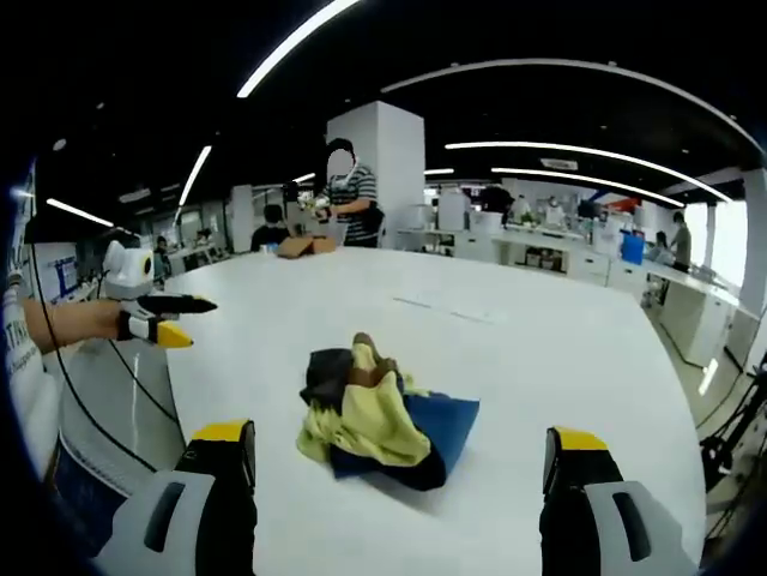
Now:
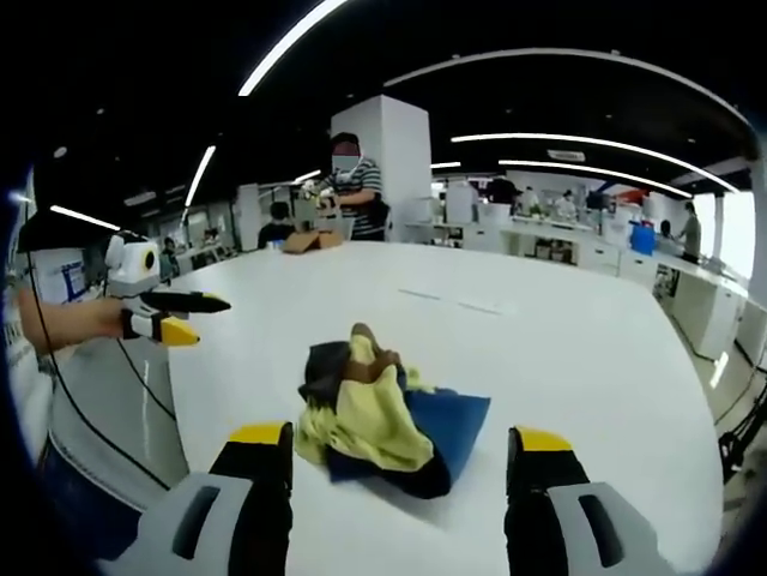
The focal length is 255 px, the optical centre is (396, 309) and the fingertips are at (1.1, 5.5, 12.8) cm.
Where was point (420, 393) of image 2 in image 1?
[416, 396]
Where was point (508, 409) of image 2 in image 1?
[498, 410]
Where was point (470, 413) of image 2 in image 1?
[462, 414]
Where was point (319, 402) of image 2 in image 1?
[323, 405]
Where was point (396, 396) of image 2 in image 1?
[396, 399]
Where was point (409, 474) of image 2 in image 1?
[408, 469]
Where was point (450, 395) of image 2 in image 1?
[443, 398]
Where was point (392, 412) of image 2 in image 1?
[393, 413]
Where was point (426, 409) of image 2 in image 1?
[422, 411]
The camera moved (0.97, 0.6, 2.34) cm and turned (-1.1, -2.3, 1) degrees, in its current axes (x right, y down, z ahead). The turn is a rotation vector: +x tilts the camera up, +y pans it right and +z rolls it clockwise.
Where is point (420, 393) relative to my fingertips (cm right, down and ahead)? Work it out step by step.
In image 1: (416, 396)
Lens distortion: small
With the camera's turn undone = (416, 396) rotated by (1.1, 2.3, -1) degrees = (428, 390)
Shift in x = 428 - 420 = 8 px, too small to triangulate
Depth by eye ≈ 21.9 cm
Right of the camera ≈ 2.2 cm
Down from the camera ≈ 7.5 cm
Offset = (right, down, depth) - fingertips = (2.2, 7.5, 21.9) - (1.1, 5.5, 12.8) = (1.1, 2.0, 9.1) cm
If I closed now, would that point be between the fingertips? no
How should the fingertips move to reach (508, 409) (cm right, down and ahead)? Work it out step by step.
In image 1: (498, 410)
Lens distortion: too large to triangulate
Depth by eye ≈ 25.2 cm
Right of the camera ≈ 12.7 cm
Down from the camera ≈ 11.4 cm
Offset = (right, down, depth) - fingertips = (12.7, 11.4, 25.2) - (1.1, 5.5, 12.8) = (11.6, 5.9, 12.4) cm
If I closed now, would that point be between the fingertips? no
